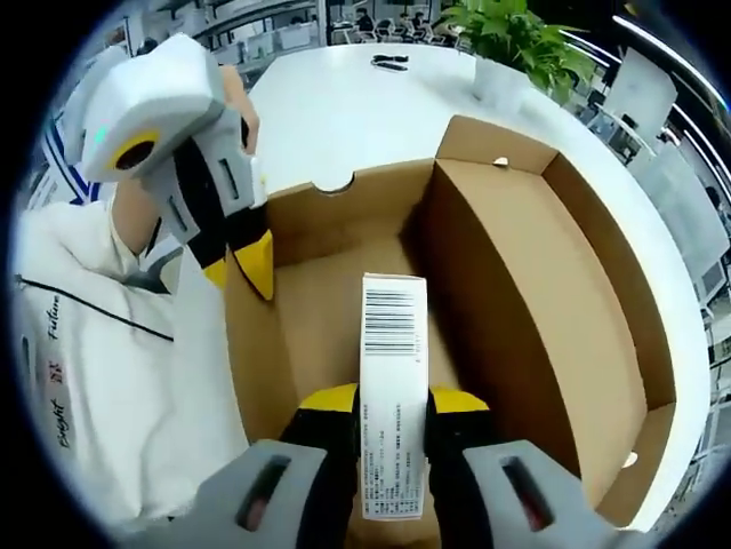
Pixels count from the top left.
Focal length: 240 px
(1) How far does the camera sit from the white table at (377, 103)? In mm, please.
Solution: ~404 millimetres
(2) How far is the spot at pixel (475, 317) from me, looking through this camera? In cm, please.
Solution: ~16.4 centimetres
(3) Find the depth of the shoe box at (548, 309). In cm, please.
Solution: ~11.8 centimetres
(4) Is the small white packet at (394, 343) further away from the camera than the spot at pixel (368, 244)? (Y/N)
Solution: N
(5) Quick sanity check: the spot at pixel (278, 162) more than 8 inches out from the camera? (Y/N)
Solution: Y
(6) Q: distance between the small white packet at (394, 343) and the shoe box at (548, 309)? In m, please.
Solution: ~0.095 metres
